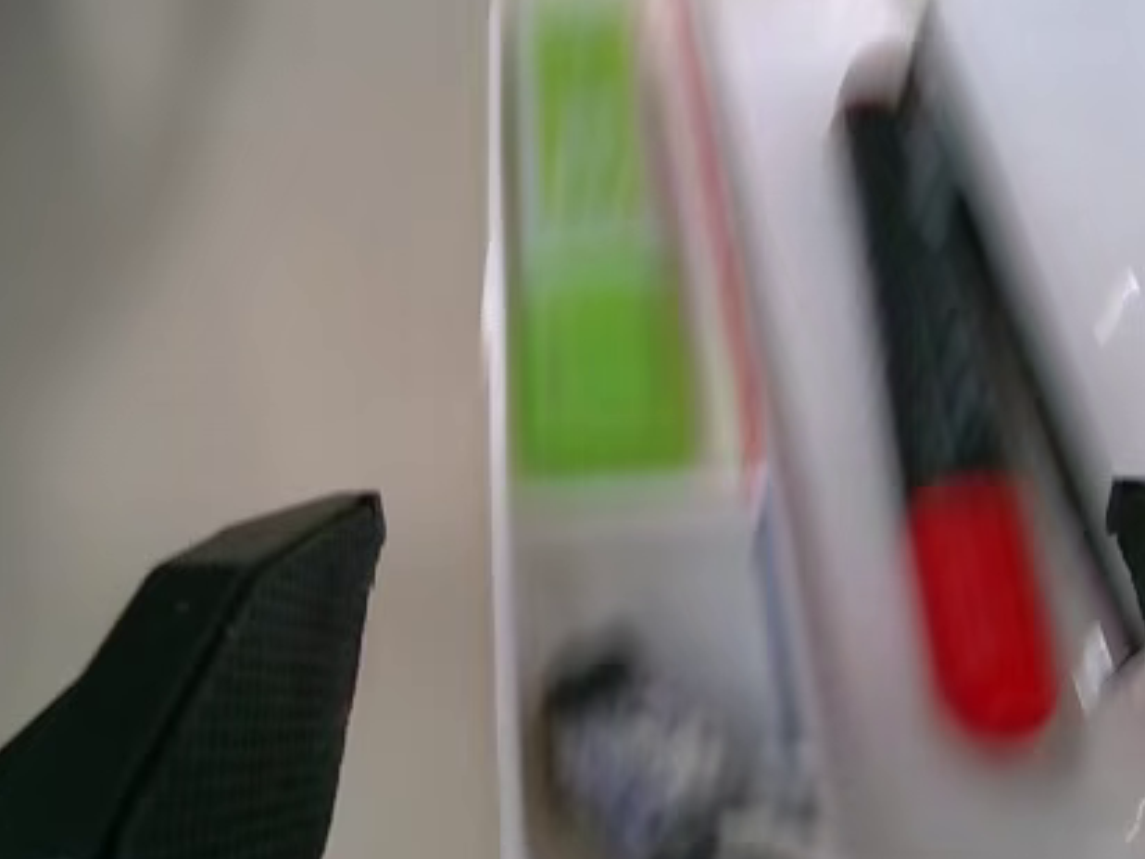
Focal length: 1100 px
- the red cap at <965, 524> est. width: 1.7 cm
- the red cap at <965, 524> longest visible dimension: 3.9 cm
